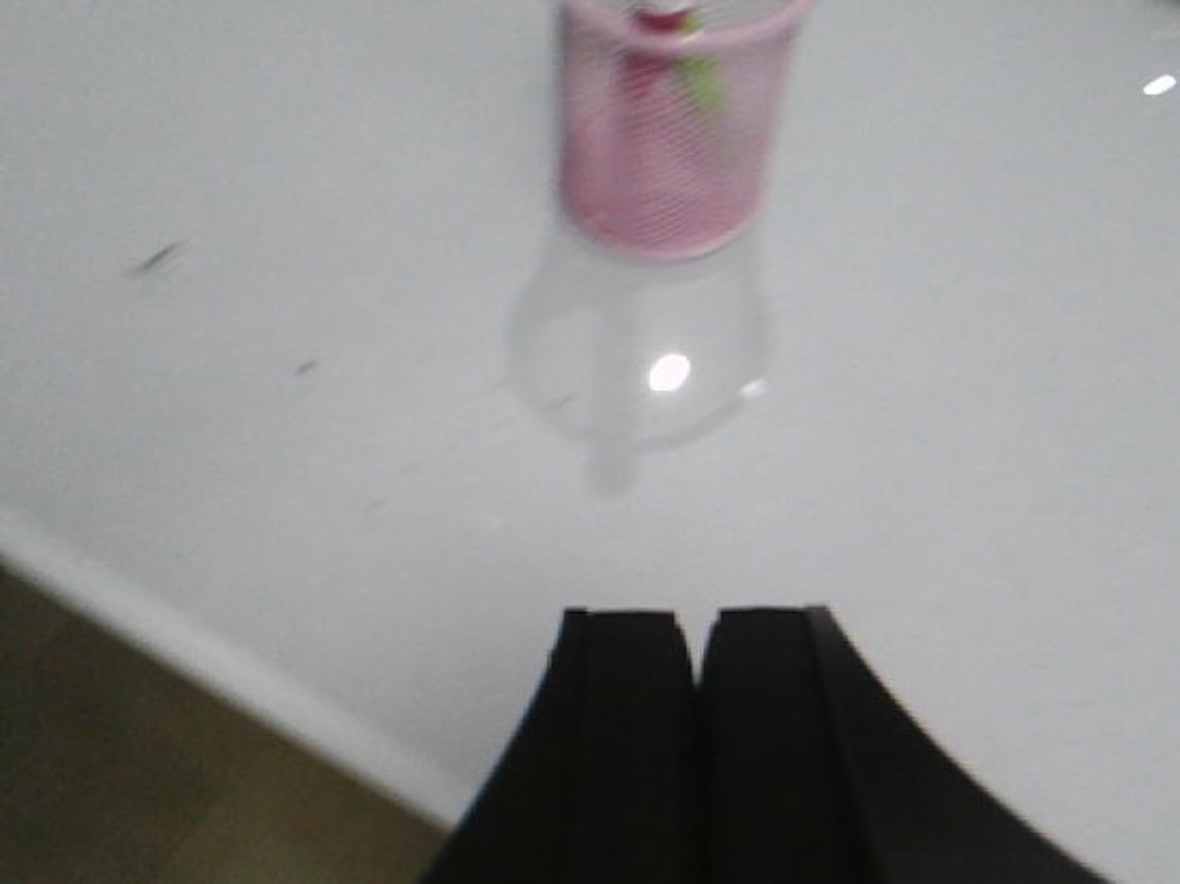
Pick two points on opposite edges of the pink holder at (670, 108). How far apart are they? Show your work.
Actual size ≈ 7.2 cm
Edges: (561, 86), (784, 86)
Size in the image = 784 − 561 = 223 px
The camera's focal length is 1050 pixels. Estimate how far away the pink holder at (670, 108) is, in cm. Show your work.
Distance = focal length × actual size / size in the image = 1050 × 7.2 / 223 = 33.9 cm
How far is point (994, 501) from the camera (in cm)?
34.6
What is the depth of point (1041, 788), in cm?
29.9
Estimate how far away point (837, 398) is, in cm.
36.4
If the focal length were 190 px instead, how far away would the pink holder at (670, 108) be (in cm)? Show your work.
Distance = focal length × actual size / size in the image = 190 × 7.2 / 223 = 6.1 cm
